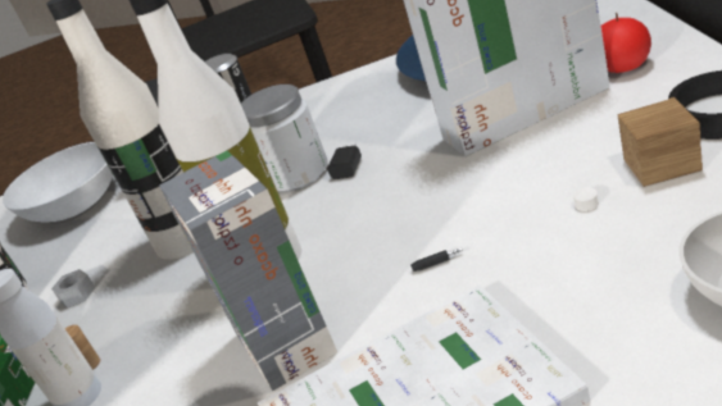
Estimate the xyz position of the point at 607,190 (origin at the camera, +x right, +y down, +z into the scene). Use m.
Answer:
(0.227, -0.012, 0.735)

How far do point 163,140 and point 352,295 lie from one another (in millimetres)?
269

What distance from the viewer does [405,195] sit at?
0.830m

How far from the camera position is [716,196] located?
683 mm

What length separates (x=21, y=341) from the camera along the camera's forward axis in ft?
2.105

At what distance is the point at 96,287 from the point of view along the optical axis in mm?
863

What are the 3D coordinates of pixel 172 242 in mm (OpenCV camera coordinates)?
(-210, 44, 851)

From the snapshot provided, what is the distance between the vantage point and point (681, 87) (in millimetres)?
798

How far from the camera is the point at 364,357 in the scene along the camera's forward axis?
61.9 cm

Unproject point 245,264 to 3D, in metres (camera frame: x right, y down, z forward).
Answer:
(-0.088, 0.047, 0.583)

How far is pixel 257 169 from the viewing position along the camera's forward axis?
0.727 meters

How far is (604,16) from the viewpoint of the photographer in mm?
1048

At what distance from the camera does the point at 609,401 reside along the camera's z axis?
539mm
